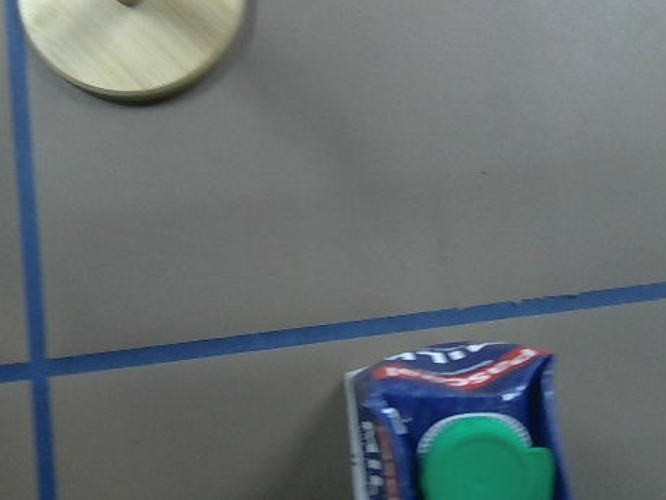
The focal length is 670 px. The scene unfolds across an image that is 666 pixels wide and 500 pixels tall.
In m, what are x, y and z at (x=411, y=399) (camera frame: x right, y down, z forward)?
(0.023, 0.043, 0.192)

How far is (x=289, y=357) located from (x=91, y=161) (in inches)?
6.21

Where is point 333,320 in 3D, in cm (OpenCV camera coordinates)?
(0.0, 4.0, 37.9)

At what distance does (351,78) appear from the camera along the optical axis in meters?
0.398

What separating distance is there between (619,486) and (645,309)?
0.333ft

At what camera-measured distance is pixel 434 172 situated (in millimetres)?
390

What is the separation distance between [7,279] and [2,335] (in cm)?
3.1

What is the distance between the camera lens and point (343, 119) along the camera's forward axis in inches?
15.55

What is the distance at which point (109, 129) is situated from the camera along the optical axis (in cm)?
39.6

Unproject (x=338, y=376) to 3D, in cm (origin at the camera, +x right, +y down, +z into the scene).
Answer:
(0.3, 7.1, 37.5)

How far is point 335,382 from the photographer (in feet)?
1.230

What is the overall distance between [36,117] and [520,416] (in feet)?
1.074

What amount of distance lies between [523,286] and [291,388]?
0.144 meters

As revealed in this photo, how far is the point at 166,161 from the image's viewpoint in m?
0.393

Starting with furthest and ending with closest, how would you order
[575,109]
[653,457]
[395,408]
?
1. [575,109]
2. [653,457]
3. [395,408]

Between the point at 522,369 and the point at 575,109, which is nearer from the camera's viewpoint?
the point at 522,369

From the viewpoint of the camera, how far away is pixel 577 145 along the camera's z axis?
1.284ft

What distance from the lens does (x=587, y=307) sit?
378 mm

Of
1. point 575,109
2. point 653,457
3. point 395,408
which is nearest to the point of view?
point 395,408

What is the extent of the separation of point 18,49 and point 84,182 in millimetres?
87

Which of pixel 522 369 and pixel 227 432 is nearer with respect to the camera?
pixel 522 369

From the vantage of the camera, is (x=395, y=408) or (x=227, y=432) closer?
(x=395, y=408)

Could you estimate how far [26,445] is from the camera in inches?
14.65
